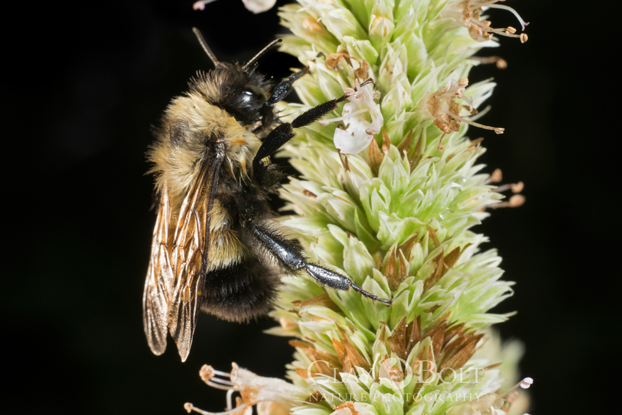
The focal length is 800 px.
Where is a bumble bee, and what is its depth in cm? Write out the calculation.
Position in the image: (222, 202)
Endpoints: (184, 359), (267, 46)
Span in the image = √((267 − 184)² + (359 − 46)²) = 324 px
Physical span ≈ 1.6 cm
Distance = focal length × physical span ÷ span in the image = 800 × 1.6 ÷ 324 = 4.0 cm
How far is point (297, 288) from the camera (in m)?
0.038
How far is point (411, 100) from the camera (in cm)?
3.4
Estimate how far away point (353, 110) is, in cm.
3.4
